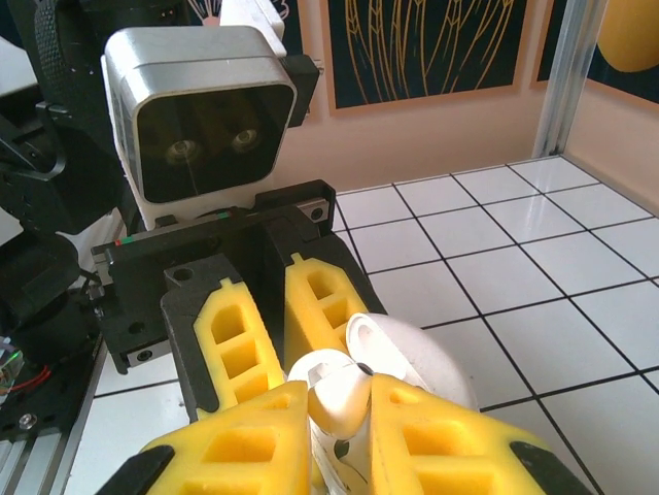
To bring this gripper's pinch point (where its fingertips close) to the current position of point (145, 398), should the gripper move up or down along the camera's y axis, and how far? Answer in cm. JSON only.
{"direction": "down", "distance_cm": 10.5}

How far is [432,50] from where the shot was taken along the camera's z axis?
633 mm

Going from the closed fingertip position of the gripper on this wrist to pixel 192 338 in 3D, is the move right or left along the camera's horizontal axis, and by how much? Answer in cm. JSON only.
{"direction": "left", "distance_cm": 4.1}

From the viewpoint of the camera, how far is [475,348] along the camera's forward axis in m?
0.398

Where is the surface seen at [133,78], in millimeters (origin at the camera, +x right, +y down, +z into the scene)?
(-42, -37, 87)

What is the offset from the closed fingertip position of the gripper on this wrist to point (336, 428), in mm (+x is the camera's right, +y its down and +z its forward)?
(-1, 3, -8)

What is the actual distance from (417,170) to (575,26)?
32.5 centimetres

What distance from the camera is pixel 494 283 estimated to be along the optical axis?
0.467 metres

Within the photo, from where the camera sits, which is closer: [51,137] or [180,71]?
[180,71]

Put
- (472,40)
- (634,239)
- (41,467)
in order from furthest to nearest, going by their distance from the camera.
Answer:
(472,40) → (634,239) → (41,467)

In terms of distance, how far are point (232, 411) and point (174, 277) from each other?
2.59 inches

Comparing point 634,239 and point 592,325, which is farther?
point 634,239

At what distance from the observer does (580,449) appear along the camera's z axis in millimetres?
314

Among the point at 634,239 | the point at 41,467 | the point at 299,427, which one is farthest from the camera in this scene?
the point at 634,239

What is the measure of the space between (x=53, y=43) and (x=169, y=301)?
11.5 centimetres

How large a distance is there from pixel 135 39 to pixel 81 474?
1.215 ft

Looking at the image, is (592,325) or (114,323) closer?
(114,323)

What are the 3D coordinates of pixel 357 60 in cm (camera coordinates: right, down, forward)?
(4.4, -29.3, 62.1)

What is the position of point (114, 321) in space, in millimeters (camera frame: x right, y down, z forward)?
(-75, 24, 142)

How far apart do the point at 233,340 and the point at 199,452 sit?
0.056 meters

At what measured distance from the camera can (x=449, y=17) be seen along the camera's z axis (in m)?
0.610

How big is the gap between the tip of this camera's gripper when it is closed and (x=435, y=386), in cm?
2.3

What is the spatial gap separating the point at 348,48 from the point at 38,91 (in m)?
0.487

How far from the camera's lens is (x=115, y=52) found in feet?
0.298

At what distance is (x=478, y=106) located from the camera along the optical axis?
700mm

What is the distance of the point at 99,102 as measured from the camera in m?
0.169

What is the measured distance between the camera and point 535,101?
713mm
